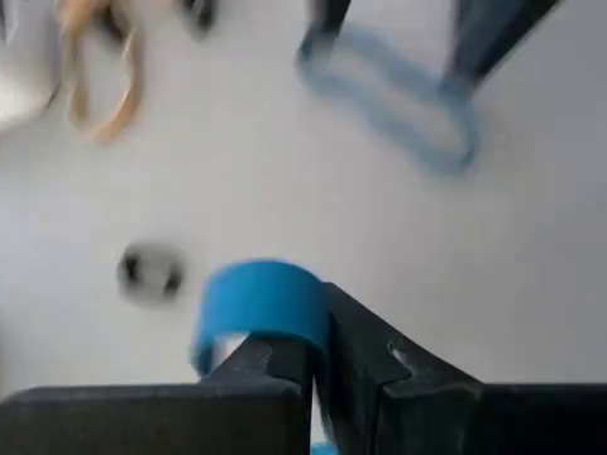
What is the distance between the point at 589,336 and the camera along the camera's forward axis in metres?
0.254

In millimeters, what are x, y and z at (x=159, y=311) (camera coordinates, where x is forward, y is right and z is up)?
(312, -113, -66)

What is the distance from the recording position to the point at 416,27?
0.311 meters

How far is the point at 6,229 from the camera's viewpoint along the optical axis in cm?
35.7

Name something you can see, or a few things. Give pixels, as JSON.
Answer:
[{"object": "blue rubber band", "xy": [261, 303]}]

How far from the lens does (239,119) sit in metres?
0.328

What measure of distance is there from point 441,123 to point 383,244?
9.5 cm

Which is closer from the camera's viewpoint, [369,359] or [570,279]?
[369,359]

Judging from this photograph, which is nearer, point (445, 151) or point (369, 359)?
point (369, 359)

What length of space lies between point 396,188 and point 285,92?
0.117m

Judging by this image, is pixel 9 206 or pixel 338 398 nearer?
pixel 338 398

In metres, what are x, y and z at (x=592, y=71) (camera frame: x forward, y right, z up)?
(0.281, 0.189, 0.102)

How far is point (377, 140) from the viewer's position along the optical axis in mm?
302

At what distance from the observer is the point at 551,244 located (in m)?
0.267

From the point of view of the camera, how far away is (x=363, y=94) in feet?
1.020

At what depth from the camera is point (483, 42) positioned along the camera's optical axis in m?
0.111

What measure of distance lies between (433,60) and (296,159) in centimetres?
12.2

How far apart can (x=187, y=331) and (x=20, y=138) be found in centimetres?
25.5
